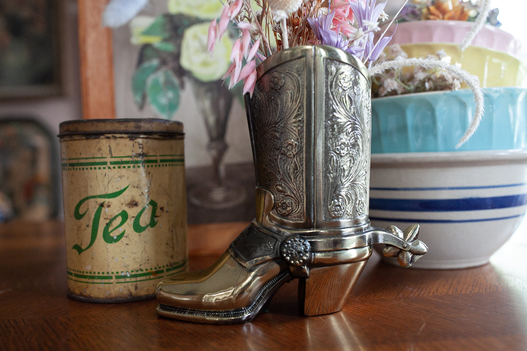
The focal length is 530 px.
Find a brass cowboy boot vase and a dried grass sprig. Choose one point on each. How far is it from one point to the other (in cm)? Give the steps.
Brass cowboy boot vase: pixel (298, 195), depth ≈ 39.4 cm
Dried grass sprig: pixel (449, 69), depth ≈ 43.0 cm
Gap in the image plane ≈ 16.1 cm
Depth gap = 43.0 - 39.4 = 3.6 cm
Total distance = √(gap in the image plane² + depth gap²) = √(16.1² + 3.6²) = 16.5 cm
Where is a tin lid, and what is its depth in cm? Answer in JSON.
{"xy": [120, 126], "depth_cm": 44.6}
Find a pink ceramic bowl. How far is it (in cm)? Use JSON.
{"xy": [453, 35], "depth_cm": 53.2}
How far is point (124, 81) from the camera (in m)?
0.667
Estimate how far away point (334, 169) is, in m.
0.394
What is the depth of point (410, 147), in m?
0.515
